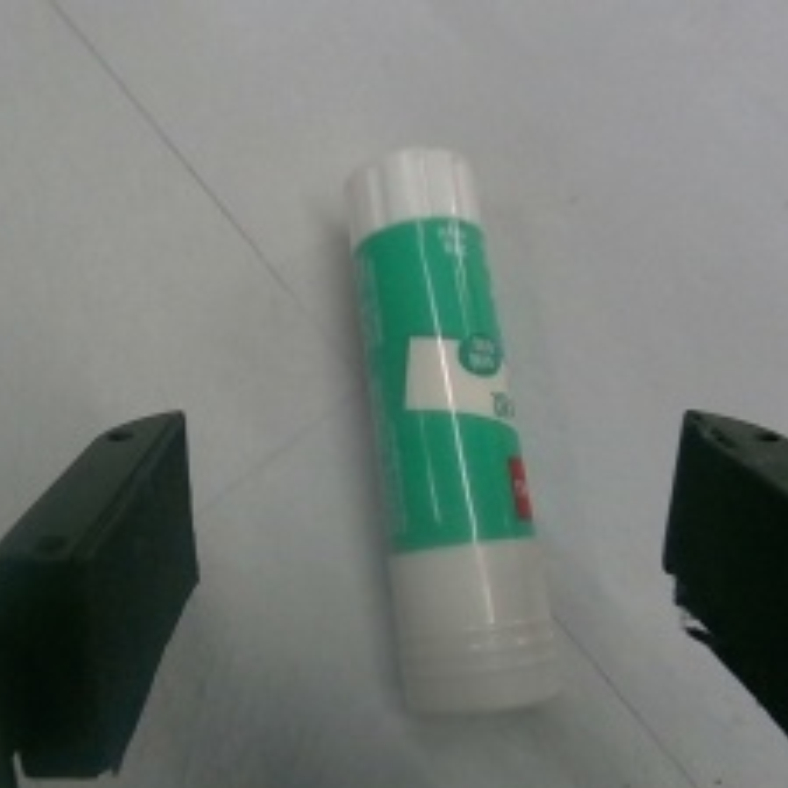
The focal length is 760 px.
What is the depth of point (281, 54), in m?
0.168
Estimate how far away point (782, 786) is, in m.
0.136
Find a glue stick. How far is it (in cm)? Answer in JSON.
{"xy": [474, 625], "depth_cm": 11.7}
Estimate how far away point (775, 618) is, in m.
0.078
